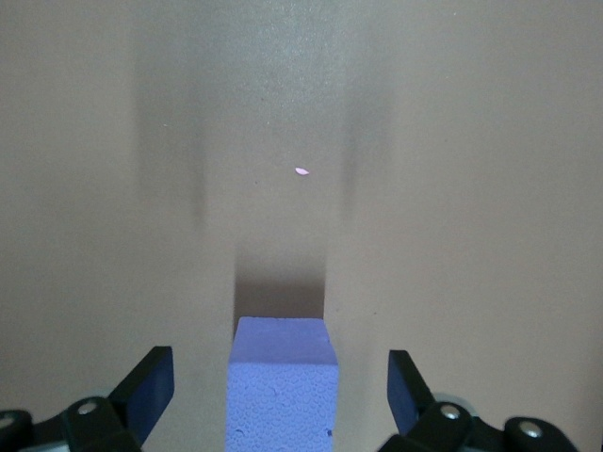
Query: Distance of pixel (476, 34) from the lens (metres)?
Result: Roughly 0.235 m
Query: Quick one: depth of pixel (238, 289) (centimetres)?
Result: Roughly 24.8 cm
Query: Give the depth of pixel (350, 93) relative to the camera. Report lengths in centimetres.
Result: Roughly 23.5 cm
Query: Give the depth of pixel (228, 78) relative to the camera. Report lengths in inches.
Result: Roughly 8.9 in
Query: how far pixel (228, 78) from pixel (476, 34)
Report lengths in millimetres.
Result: Roughly 163 mm
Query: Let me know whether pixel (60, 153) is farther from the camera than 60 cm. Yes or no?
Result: No
